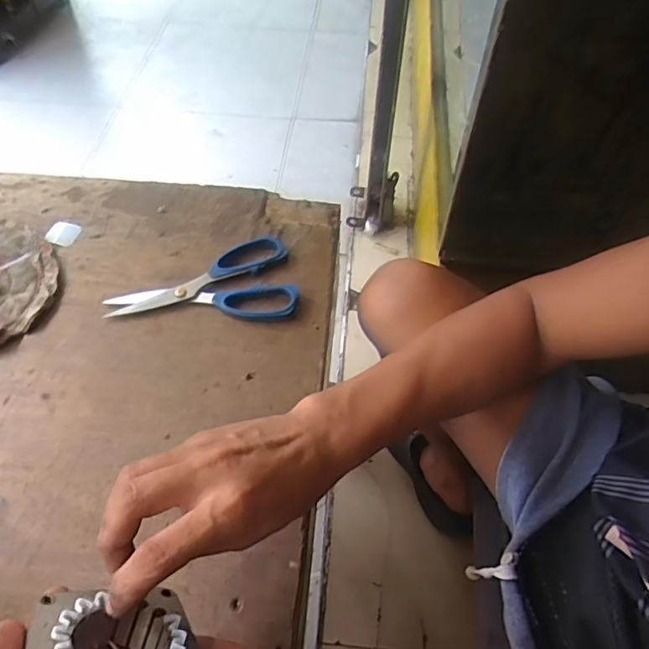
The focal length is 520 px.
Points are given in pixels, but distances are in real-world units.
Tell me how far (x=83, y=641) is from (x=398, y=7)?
918 millimetres

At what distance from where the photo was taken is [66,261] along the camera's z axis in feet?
1.714

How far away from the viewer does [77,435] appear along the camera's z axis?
0.417 meters

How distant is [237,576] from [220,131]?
162.5 cm

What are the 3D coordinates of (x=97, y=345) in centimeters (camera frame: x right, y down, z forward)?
(-20.4, 1.8, 46.9)

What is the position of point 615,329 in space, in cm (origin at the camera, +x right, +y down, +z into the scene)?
(20.6, 0.3, 36.9)

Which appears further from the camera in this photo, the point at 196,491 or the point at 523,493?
the point at 523,493

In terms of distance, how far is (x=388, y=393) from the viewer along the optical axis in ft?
1.207

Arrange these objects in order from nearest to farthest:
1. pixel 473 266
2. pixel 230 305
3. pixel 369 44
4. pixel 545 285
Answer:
pixel 545 285 → pixel 230 305 → pixel 473 266 → pixel 369 44

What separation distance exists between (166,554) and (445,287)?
34.1 cm

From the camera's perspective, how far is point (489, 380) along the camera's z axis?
1.385 ft

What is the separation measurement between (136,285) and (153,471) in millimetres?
272

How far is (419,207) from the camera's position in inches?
43.88

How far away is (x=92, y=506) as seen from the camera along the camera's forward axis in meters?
0.391

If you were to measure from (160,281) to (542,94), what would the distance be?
1.368 feet

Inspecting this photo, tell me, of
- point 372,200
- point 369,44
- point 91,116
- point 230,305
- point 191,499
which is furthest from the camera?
point 91,116

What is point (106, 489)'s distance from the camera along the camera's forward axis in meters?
0.398

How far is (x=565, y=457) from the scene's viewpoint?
0.491 m

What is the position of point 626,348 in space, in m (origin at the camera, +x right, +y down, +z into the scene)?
(0.218, 0.017, 0.376)

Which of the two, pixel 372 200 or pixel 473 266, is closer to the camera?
pixel 473 266

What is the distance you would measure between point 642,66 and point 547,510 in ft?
1.377

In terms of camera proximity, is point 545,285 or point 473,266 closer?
point 545,285

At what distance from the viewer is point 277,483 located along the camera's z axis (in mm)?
296
